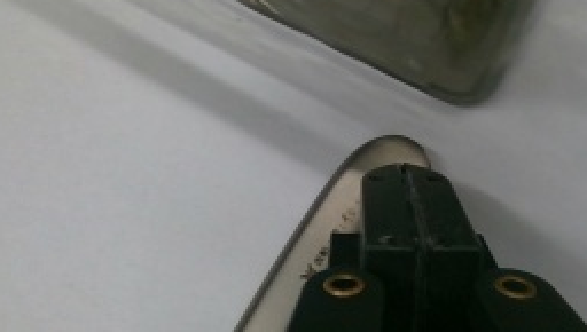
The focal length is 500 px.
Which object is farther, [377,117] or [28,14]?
[28,14]

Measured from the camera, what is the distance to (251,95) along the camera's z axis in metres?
0.13

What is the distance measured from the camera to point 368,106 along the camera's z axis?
120 millimetres

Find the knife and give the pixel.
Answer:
[324,246]

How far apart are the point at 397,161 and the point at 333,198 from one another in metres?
0.01

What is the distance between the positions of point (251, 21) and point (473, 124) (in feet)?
0.21

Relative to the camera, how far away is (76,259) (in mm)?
119

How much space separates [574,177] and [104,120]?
11.3cm

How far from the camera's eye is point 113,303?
11.4cm

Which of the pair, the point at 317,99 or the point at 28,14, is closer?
the point at 317,99

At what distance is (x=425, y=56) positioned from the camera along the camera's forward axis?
0.346 feet

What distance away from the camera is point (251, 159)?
0.395ft

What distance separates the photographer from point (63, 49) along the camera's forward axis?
14.1 centimetres

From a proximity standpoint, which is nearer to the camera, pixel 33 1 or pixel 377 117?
pixel 377 117

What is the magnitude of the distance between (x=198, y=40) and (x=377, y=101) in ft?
0.17

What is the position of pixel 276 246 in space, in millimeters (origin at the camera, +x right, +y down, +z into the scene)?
(-3, 18, 111)

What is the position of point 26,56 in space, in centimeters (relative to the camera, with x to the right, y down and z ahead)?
(-7.1, -2.9, 14.2)

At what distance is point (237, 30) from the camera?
13.4cm
